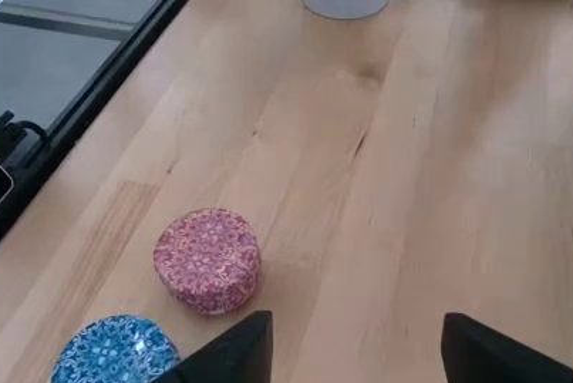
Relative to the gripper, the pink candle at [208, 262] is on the left.
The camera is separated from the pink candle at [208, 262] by 11 in.
